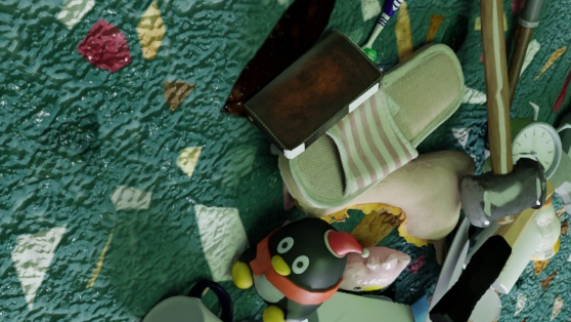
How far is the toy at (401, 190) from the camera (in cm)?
107.3
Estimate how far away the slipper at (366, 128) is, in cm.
96.6
